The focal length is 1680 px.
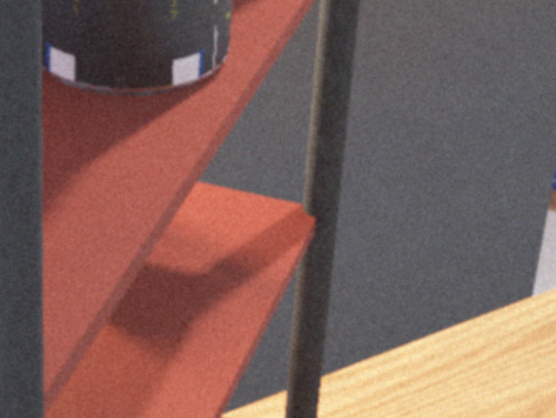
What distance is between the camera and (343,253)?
143.2 cm

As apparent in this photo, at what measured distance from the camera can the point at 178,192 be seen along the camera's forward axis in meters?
0.536

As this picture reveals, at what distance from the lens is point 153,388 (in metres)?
0.668

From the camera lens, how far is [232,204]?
0.784m

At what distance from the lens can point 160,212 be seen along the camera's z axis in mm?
523
